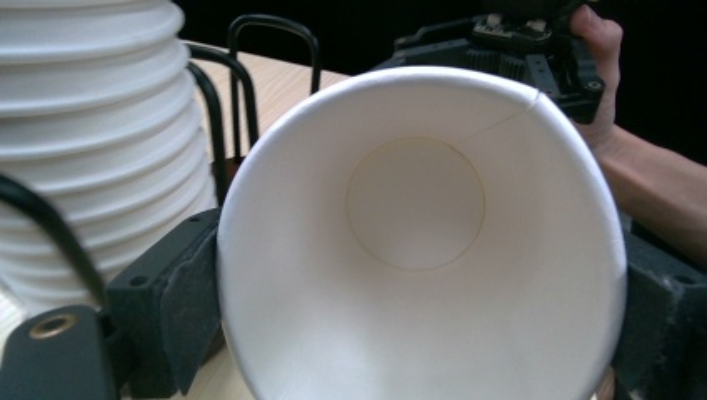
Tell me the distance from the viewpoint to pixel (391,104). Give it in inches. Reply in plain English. Relative to the camera, pixel (391,104) sits at a depth of 2.9in.
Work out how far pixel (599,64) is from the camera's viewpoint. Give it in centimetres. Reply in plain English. The camera is separated from pixel (599,64) by 21.0cm.
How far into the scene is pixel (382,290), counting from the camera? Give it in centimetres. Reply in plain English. Pixel (382,290) lies at roughly 10.4cm from the camera.
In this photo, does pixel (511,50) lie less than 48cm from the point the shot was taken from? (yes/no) Yes.
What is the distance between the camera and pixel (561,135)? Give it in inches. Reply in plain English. The range from the camera to pixel (561,135) is 2.5in.
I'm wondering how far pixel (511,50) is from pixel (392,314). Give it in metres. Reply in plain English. A straight line from pixel (392,314) to pixel (511,50) would be 0.186m long.
